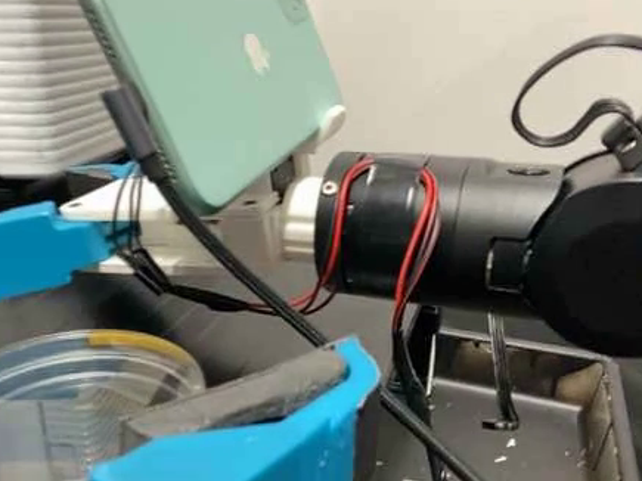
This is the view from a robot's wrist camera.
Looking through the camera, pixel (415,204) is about 222 mm away.
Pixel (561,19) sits 558 mm from the camera.
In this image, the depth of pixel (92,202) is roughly 273 mm.
